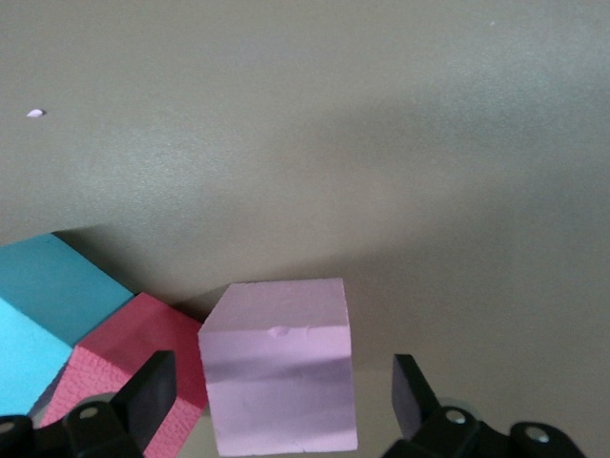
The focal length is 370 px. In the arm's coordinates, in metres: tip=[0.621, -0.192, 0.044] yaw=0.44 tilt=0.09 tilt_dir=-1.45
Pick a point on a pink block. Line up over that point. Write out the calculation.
Pink block: pixel (276, 343)
Spot straight below the gripper: (284, 372)
Gap right in the picture ≈ -0.001 m
Gap up in the picture ≈ 0.019 m
Picture right, in the arm's axes = (cos(yaw), sin(yaw)) = (cos(0.44), sin(0.44)) = (0.905, 0.426)
Picture up, in the arm's axes = (-sin(yaw), cos(yaw)) = (-0.426, 0.905)
Move = gap right · picture right + gap up · picture up = -0.001 · (0.905, 0.426) + 0.019 · (-0.426, 0.905) = (-0.009, 0.017) m
Target = tip + move = (0.621, -0.192) + (-0.009, 0.017) = (0.612, -0.175) m
Distance to move = √((-0.009)² + 0.017²) = 0.019 m
Lined up before moving (within 0.02 m)? 0.019 < 0.02, so yes
